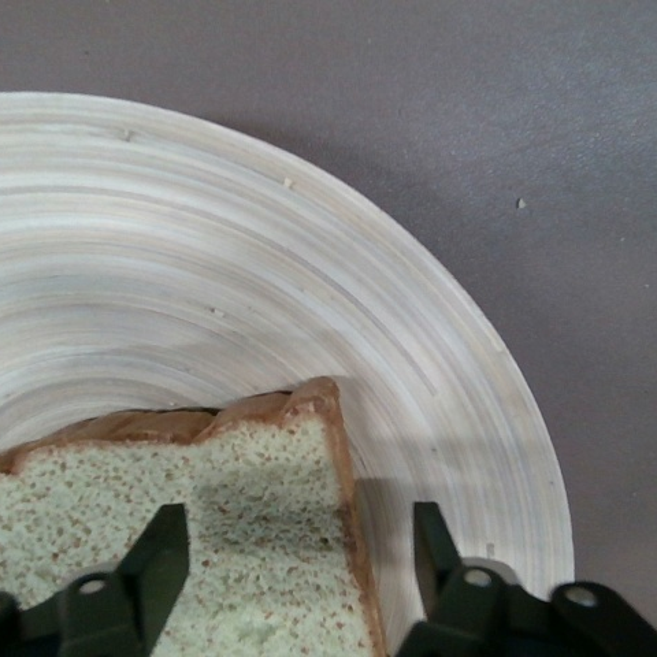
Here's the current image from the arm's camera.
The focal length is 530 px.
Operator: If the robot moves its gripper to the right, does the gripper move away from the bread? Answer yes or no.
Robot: Yes.
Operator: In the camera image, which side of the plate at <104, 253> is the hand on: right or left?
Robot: right
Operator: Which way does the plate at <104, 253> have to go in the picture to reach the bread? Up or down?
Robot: down
